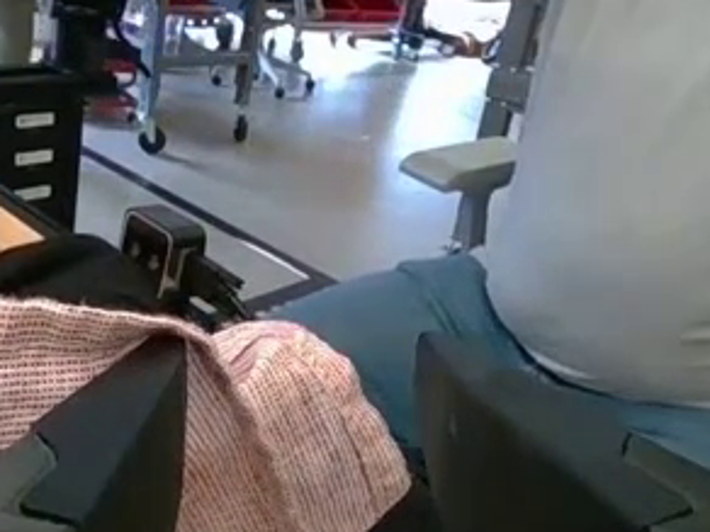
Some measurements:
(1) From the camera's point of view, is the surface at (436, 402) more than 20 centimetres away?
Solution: No.
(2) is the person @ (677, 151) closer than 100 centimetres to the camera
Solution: Yes.
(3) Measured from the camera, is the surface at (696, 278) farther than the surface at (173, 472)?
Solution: Yes.
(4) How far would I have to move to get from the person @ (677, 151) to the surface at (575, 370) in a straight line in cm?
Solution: 18.9 centimetres.
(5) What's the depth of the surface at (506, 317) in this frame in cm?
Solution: 69.0 centimetres.
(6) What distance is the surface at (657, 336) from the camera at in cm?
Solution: 61.4 centimetres.
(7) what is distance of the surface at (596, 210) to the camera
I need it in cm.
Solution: 60.8 centimetres.
